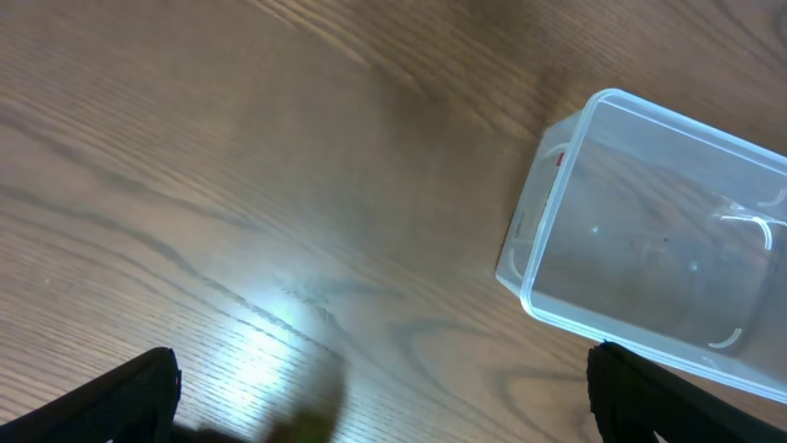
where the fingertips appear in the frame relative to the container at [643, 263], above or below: below
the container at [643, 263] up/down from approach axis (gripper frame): down: 14.8 centimetres
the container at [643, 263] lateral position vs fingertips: right: 25.8 centimetres
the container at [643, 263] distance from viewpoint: 41.3 centimetres
